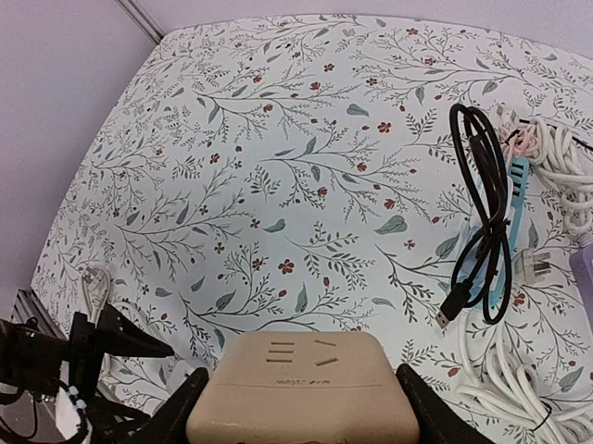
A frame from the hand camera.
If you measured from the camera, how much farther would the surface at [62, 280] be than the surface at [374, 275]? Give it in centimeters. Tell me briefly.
Depth difference is 17.3cm.
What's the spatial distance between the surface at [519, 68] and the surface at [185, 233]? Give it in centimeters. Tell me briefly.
Around 51.2cm, point to point.
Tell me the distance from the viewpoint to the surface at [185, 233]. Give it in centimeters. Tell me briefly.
Somewhere near 40.5cm.
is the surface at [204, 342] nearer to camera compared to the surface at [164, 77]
Yep.
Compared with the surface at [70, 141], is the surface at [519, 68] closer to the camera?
Yep.
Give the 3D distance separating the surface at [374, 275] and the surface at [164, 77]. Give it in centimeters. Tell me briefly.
Straight line: 57.3cm.
